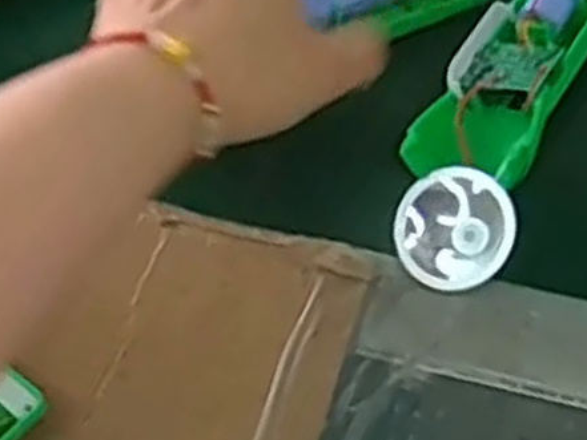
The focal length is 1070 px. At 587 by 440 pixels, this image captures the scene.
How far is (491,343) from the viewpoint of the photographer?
37.8 centimetres

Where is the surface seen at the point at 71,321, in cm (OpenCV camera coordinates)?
(-8.1, 3.7, 38.9)

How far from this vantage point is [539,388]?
36.9 cm

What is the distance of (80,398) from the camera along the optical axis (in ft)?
1.24

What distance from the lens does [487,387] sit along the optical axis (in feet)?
1.22

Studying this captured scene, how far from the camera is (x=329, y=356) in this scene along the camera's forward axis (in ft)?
1.24

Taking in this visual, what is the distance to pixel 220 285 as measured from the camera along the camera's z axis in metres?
0.40

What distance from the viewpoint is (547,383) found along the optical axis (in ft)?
1.21

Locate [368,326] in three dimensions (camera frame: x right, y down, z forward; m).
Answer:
(0.027, 0.039, 0.383)

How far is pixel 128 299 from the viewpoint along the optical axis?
39.4 cm

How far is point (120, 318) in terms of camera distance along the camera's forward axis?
39.1 centimetres

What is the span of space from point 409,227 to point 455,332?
43 millimetres

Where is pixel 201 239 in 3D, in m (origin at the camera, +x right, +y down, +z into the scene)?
(-0.034, 0.008, 0.404)

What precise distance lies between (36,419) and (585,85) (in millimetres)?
647
